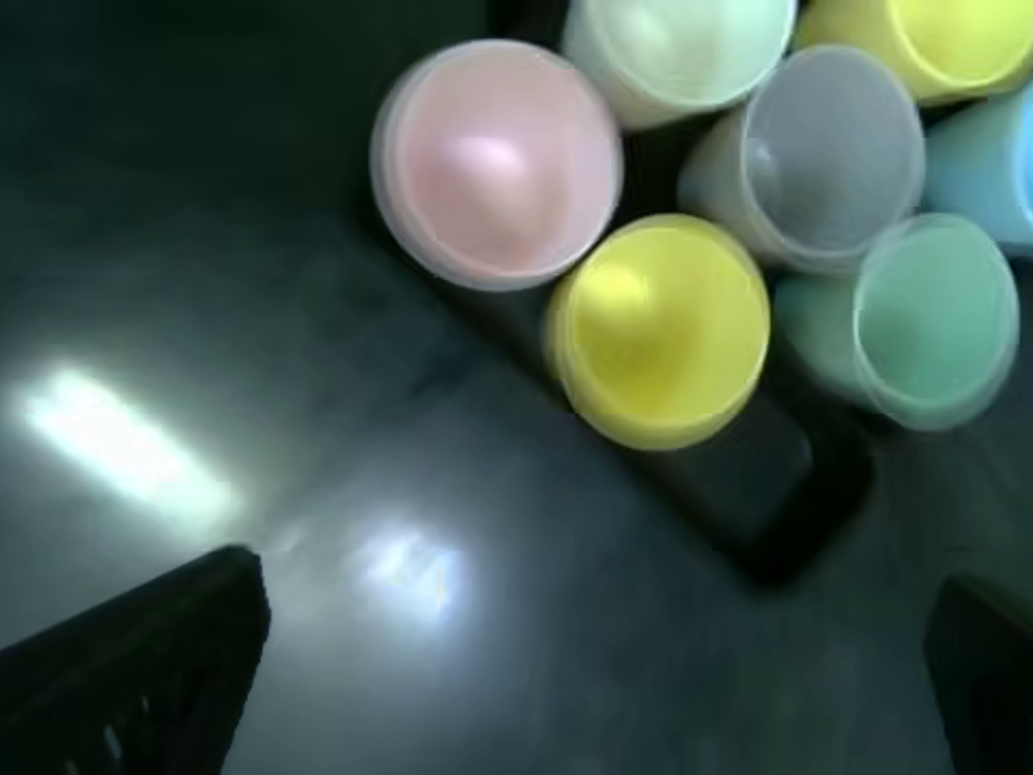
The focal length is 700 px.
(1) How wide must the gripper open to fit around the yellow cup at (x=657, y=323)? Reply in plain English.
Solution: About 3.2 in, judging by the image.
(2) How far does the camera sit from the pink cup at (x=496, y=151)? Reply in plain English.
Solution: Around 10.1 in.
